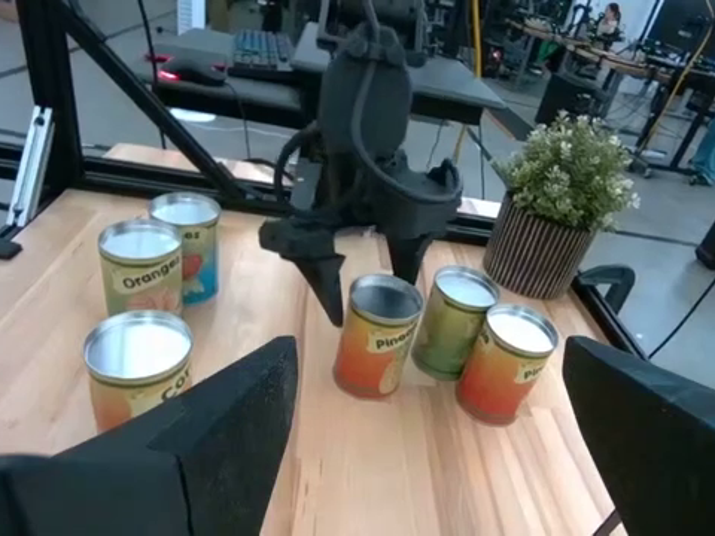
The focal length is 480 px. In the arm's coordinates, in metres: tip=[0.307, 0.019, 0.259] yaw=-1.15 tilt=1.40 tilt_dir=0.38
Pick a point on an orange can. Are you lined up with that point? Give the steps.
Orange can: at (385, 310)
Where the gripper would land, going straight down: below the picture
Offset right in the picture ≈ 0.020 m
Offset up in the picture ≈ 0.254 m
Picture right, in the arm's axes = (cos(yaw), sin(yaw)) = (cos(-1.15), sin(-1.15)) = (0.408, -0.913)
Picture up, in the arm's axes = (-sin(yaw), cos(yaw)) = (0.913, 0.408)
Move = offset right × picture right + offset up × picture up = 0.020 × (0.408, -0.913) + 0.254 × (0.913, 0.408) = (0.240, 0.085) m
Target = tip + move = (0.307, 0.019) + (0.240, 0.085) = (0.547, 0.104) m
Distance to move = √(0.240² + 0.085²) = 0.255 m
Lined up (within 0.02 m)? 0.255 ≥ 0.02, so no
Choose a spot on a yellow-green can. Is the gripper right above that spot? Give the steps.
Yellow-green can: at (139, 243)
Where the gripper would land, going straight down: below the picture
Offset right in the picture ≈ -0.199 m
Offset up in the picture ≈ 0.285 m
Picture right, in the arm's axes = (cos(yaw), sin(yaw)) = (cos(-1.15), sin(-1.15)) = (0.408, -0.913)
Picture up, in the arm's axes = (-sin(yaw), cos(yaw)) = (0.913, 0.408)
Move = offset right × picture right + offset up × picture up = -0.199 × (0.408, -0.913) + 0.285 × (0.913, 0.408) = (0.179, 0.298) m
Target = tip + move = (0.307, 0.019) + (0.179, 0.298) = (0.486, 0.317) m
Distance to move = √(0.179² + 0.298²) = 0.348 m
Lined up (within 0.02 m)? 0.348 ≥ 0.02, so no
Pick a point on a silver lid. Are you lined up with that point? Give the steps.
Silver lid: at (139, 343)
Where the gripper would land, going straight down: below the picture
Offset right in the picture ≈ -0.149 m
Offset up in the picture ≈ 0.171 m
Picture right, in the arm's axes = (cos(yaw), sin(yaw)) = (cos(-1.15), sin(-1.15)) = (0.408, -0.913)
Picture up, in the arm's axes = (-sin(yaw), cos(yaw)) = (0.913, 0.408)
Move = offset right × picture right + offset up × picture up = -0.149 × (0.408, -0.913) + 0.171 × (0.913, 0.408) = (0.095, 0.206) m
Target = tip + move = (0.307, 0.019) + (0.095, 0.206) = (0.402, 0.225) m
Distance to move = √(0.095² + 0.206²) = 0.227 m
Lined up (within 0.02 m)? 0.227 ≥ 0.02, so no
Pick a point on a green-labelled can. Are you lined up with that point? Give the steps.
Green-labelled can: at (464, 295)
Where the gripper would land, going straight down: below the picture
Offset right in the picture ≈ 0.096 m
Offset up in the picture ≈ 0.300 m
Picture right, in the arm's axes = (cos(yaw), sin(yaw)) = (cos(-1.15), sin(-1.15)) = (0.408, -0.913)
Picture up, in the arm's axes = (-sin(yaw), cos(yaw)) = (0.913, 0.408)
Move = offset right × picture right + offset up × picture up = 0.096 × (0.408, -0.913) + 0.300 × (0.913, 0.408) = (0.313, 0.035) m
Target = tip + move = (0.307, 0.019) + (0.313, 0.035) = (0.620, 0.054) m
Distance to move = √(0.313² + 0.035²) = 0.315 m
Lined up (within 0.02 m)? 0.315 ≥ 0.02, so no
